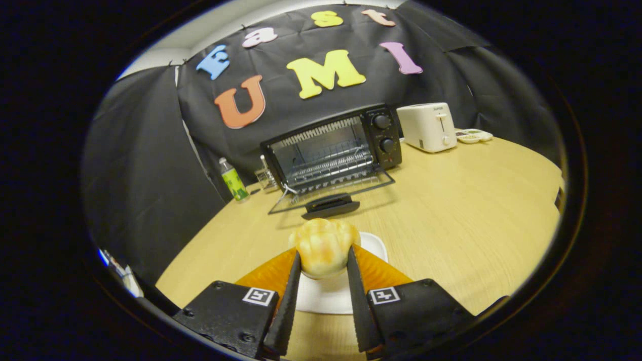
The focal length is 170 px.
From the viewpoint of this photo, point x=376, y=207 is 0.29 metres away.
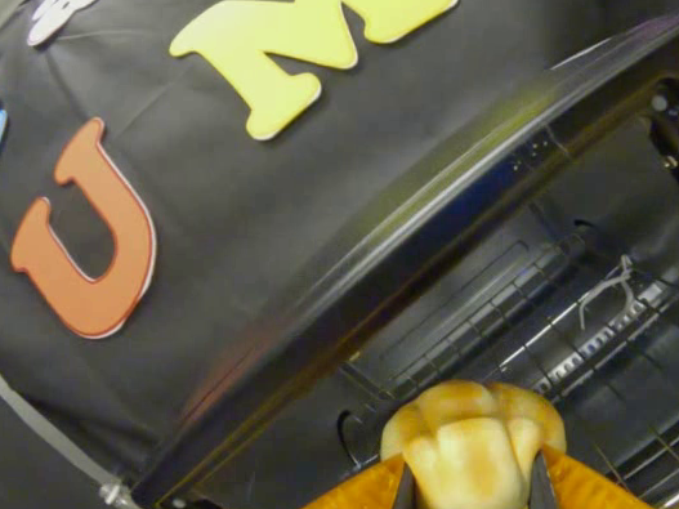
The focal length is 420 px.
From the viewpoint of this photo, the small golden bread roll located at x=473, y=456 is 0.11 metres away.
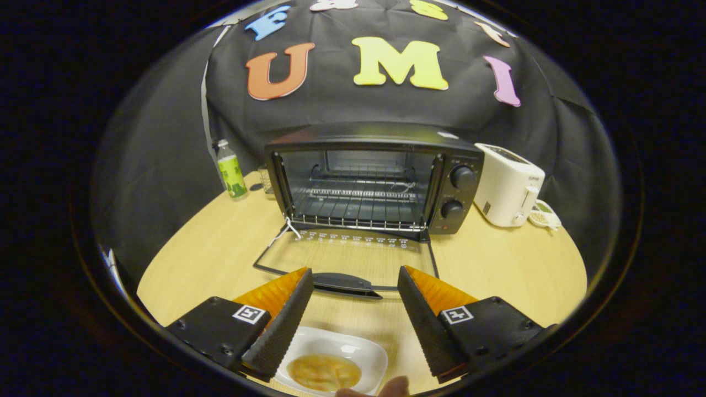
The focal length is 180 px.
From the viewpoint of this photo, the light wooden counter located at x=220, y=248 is 0.30 metres away.
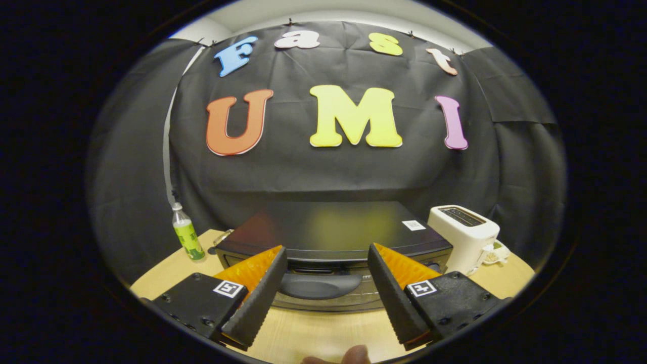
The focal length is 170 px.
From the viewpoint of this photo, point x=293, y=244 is 0.20 metres away.
